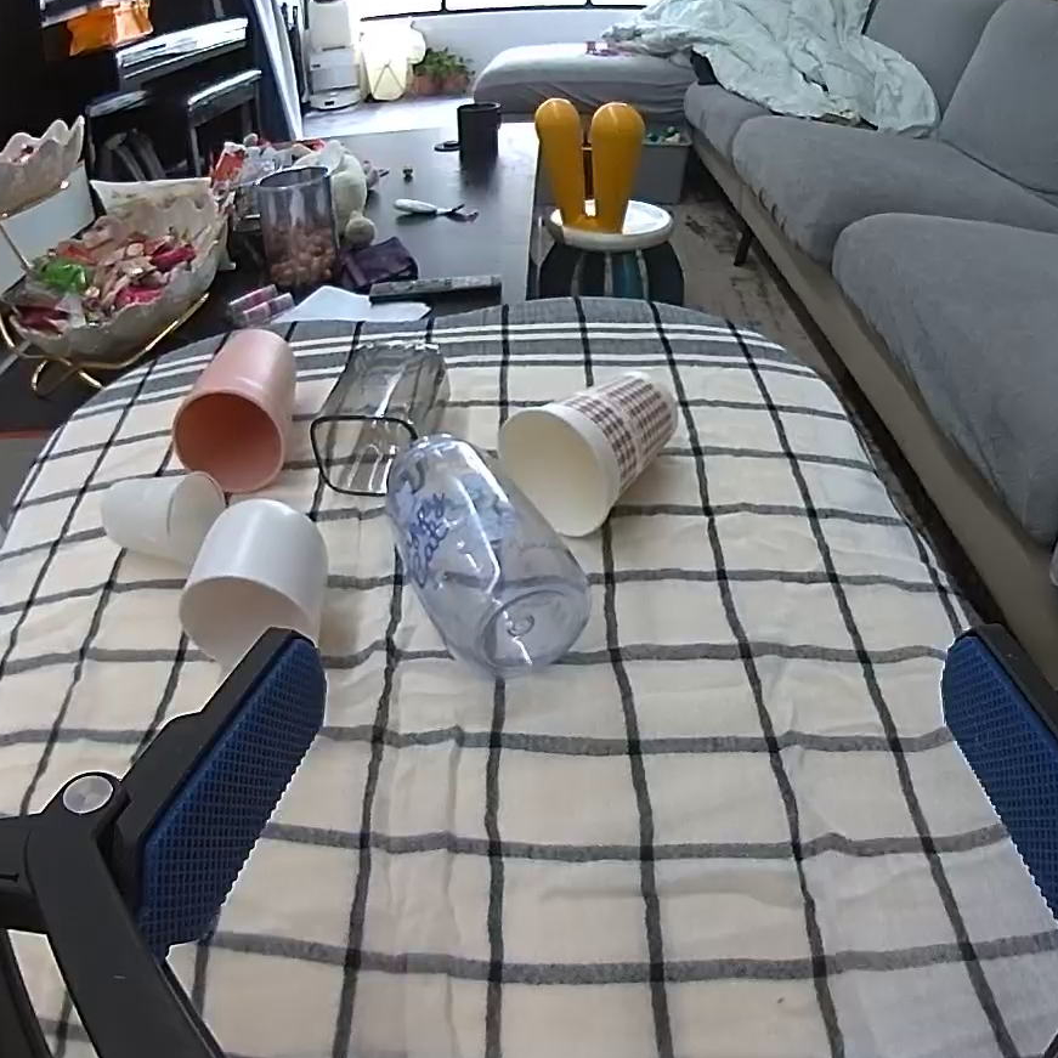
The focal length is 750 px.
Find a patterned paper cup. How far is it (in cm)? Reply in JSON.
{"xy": [571, 453], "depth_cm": 37.9}
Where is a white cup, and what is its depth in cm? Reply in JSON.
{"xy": [260, 563], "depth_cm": 29.2}
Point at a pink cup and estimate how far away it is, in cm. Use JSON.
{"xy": [233, 420], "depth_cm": 41.5}
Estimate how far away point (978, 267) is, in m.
0.947
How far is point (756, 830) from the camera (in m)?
0.262
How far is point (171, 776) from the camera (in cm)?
6.6
